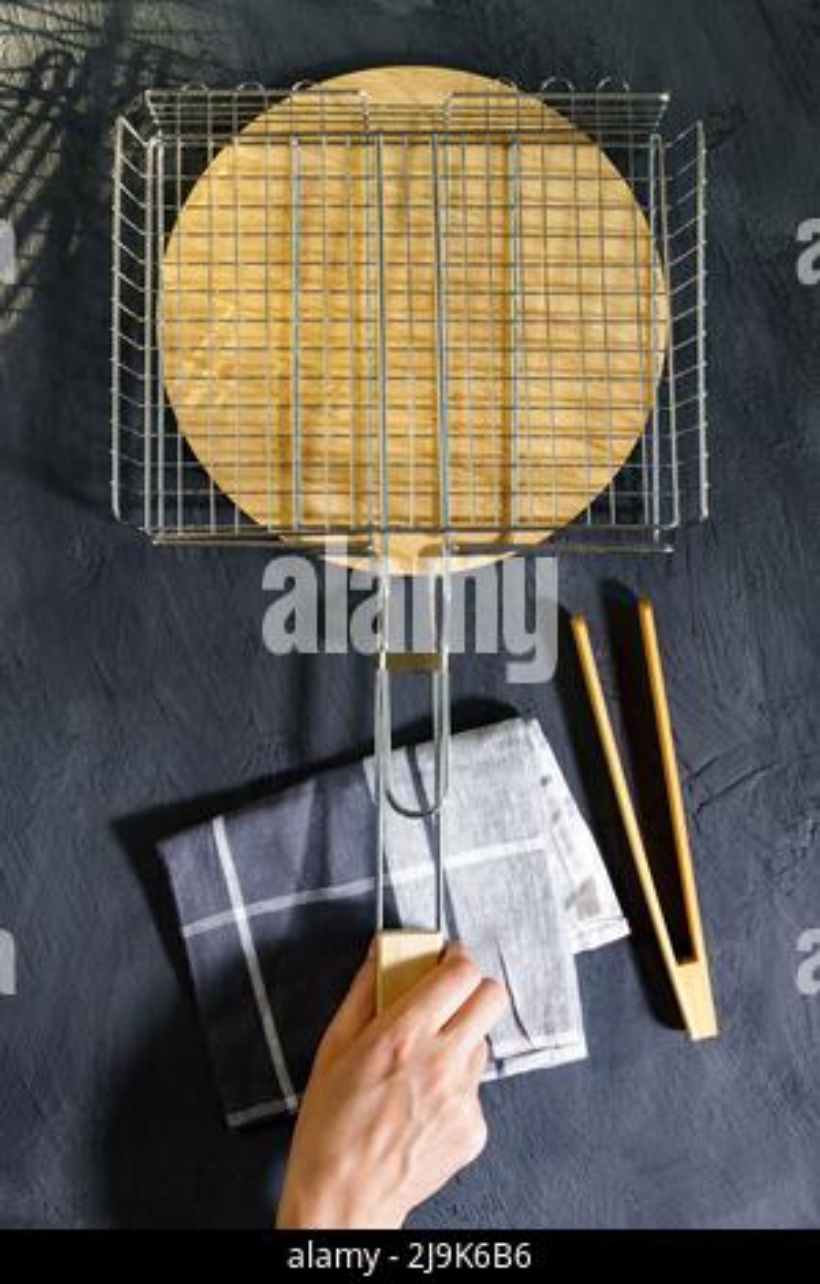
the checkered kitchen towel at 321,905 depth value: 44.4 inches
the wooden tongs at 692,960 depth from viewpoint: 44.7 inches
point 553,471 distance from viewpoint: 43.6 inches
